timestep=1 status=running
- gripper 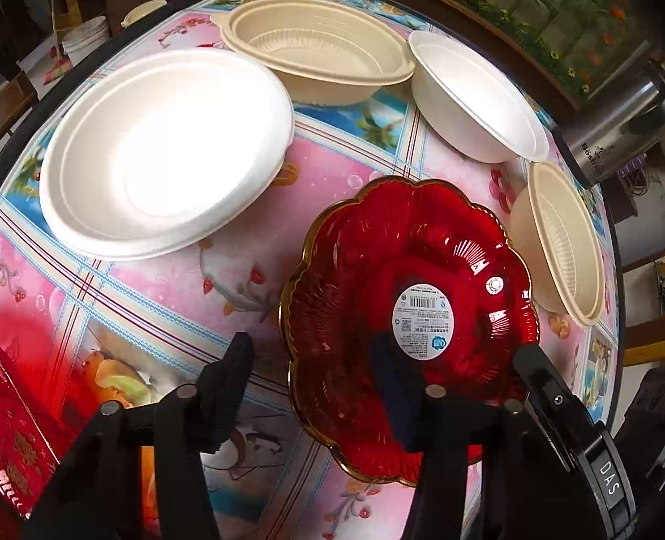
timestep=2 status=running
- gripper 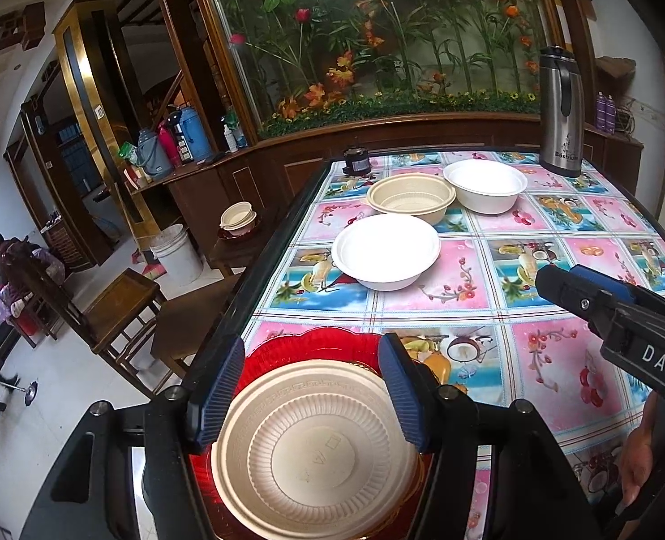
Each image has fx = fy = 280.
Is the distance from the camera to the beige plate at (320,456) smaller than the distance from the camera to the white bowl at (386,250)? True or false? true
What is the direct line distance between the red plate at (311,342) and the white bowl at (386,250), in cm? approximately 19.0 cm
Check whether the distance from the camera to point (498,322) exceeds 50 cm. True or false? false
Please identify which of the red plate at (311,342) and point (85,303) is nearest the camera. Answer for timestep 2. the red plate at (311,342)
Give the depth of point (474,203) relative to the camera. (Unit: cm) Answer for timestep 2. approximately 39.0 cm
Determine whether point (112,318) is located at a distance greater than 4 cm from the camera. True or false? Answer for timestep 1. true
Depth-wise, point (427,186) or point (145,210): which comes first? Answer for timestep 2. point (427,186)
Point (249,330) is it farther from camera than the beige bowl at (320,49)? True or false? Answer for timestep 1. false
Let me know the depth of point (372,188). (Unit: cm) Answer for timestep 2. approximately 45.6 cm
